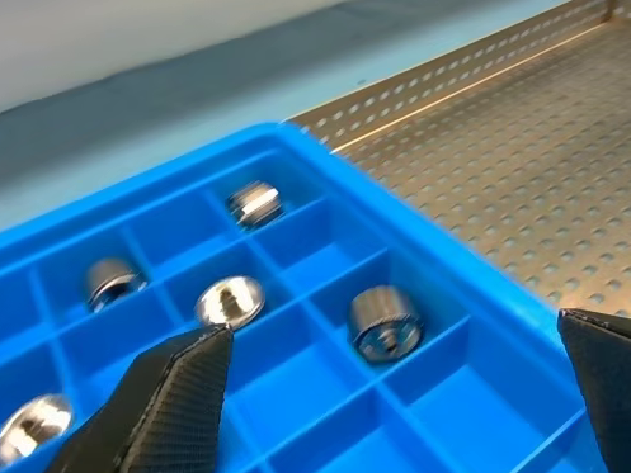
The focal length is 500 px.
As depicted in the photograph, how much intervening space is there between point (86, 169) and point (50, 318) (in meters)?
0.19

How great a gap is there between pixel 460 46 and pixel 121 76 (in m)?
0.33

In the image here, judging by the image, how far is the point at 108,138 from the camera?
42.9 centimetres

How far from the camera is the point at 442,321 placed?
217 mm

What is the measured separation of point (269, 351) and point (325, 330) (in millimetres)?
33

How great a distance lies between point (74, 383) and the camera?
21.5 centimetres

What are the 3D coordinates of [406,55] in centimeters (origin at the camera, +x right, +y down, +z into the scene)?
(8.8, -17.4, 48.1)

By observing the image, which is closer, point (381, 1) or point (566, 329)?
point (566, 329)

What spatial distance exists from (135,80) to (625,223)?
44.2cm

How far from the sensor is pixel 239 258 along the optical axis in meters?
0.26

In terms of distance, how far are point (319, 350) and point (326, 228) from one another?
7.4cm

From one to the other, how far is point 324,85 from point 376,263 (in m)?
0.27

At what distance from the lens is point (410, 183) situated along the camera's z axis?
0.34 m

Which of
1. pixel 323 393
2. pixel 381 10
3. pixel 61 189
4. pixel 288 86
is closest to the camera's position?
pixel 323 393

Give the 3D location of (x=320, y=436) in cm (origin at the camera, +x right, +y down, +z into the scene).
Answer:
(0.2, 7.6, 18.5)

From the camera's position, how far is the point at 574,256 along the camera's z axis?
0.27 metres

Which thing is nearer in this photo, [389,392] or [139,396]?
[139,396]

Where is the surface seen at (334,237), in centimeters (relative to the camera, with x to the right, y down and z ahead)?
(1.1, 0.1, 28.1)

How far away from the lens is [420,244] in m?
0.21

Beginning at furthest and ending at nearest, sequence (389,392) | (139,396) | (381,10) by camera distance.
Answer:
(381,10)
(389,392)
(139,396)

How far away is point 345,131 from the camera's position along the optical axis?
1.237 feet

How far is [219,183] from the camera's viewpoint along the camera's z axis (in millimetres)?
290

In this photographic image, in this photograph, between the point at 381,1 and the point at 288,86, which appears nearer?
the point at 288,86
